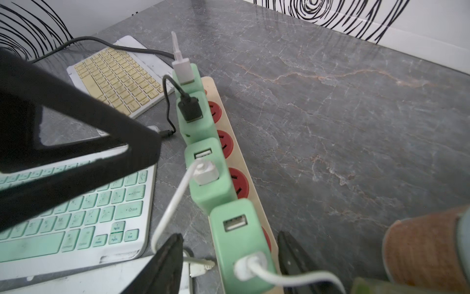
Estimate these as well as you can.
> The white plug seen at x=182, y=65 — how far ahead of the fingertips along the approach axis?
The white plug seen at x=182, y=65: 93 mm.
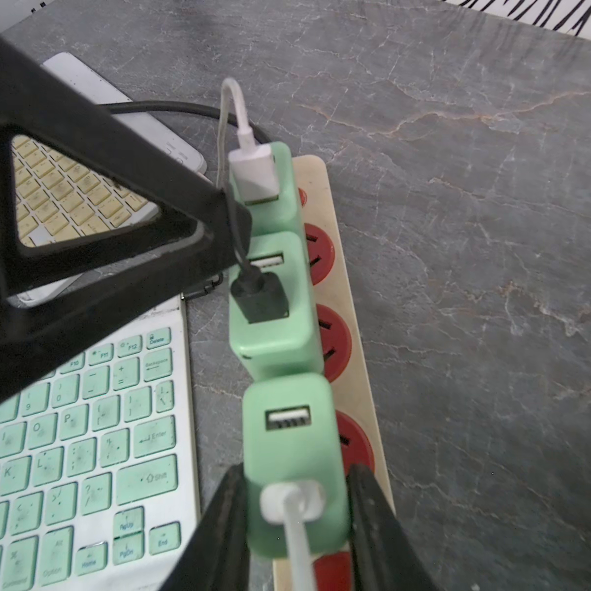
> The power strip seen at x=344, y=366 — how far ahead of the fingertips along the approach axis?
The power strip seen at x=344, y=366: 41 mm.
